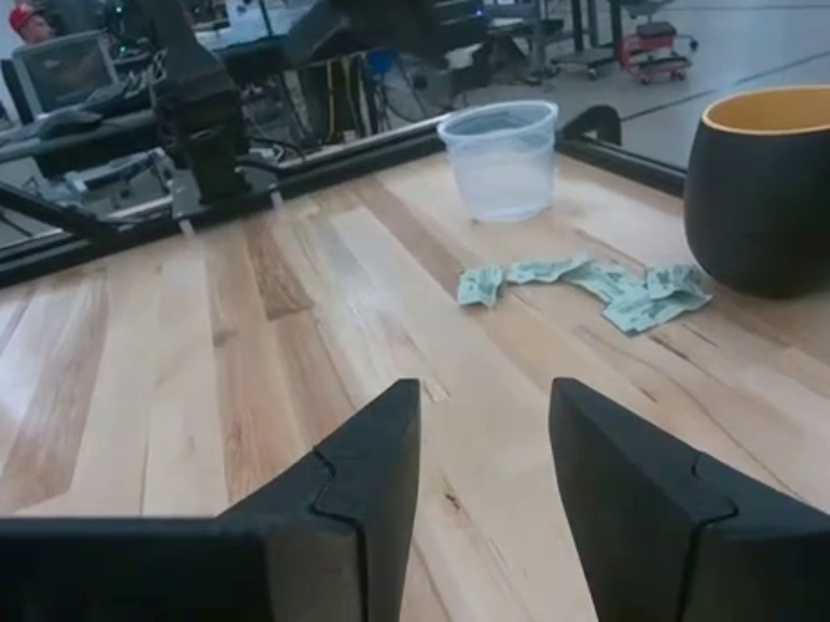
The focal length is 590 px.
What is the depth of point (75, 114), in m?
1.12
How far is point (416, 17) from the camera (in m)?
0.44
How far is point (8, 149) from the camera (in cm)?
106.8
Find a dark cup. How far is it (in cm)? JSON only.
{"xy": [787, 185], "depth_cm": 30.4}
